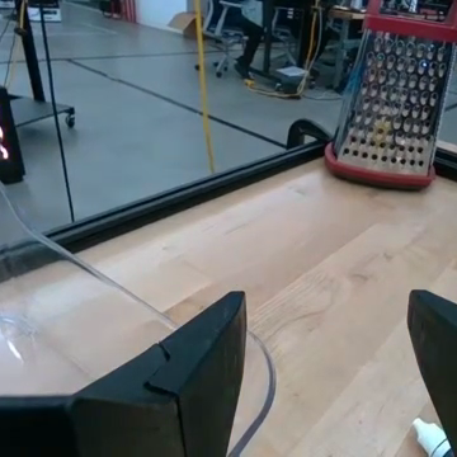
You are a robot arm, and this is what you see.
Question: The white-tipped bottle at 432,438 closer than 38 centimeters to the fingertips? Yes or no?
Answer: Yes

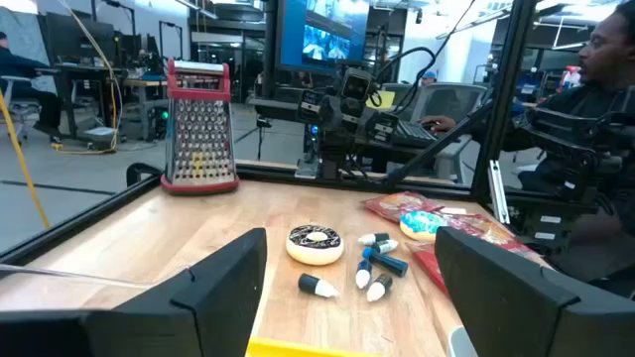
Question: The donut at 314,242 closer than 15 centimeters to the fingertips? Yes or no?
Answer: No

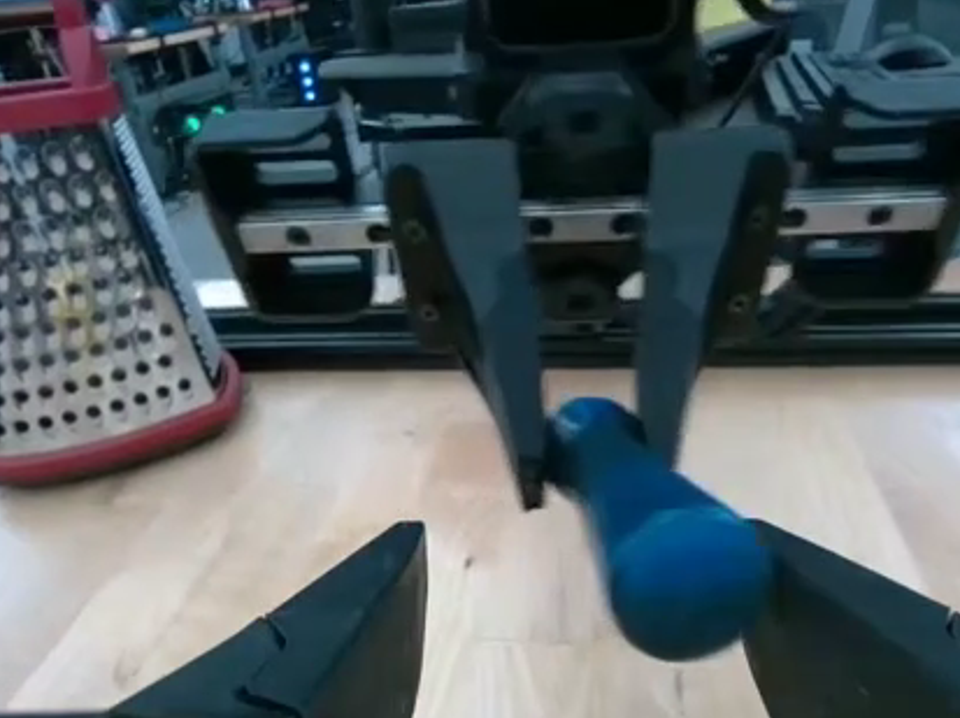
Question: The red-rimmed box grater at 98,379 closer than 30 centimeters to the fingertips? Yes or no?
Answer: No

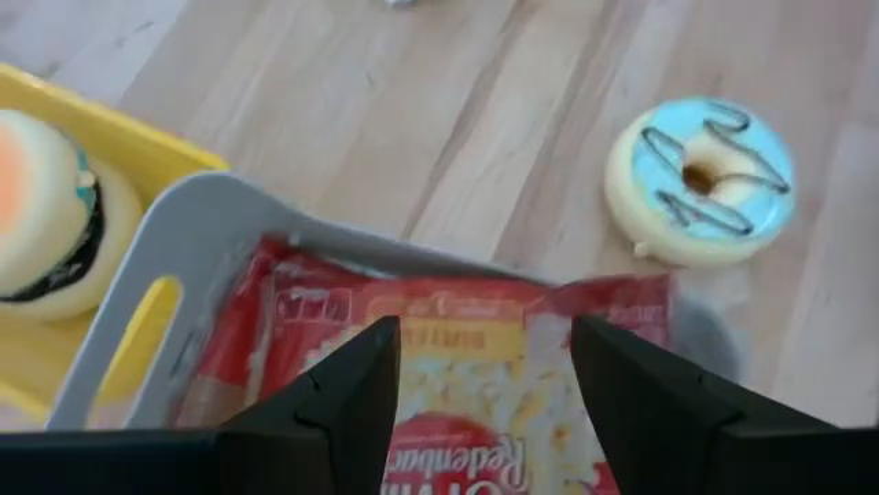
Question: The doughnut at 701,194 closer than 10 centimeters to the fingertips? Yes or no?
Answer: No

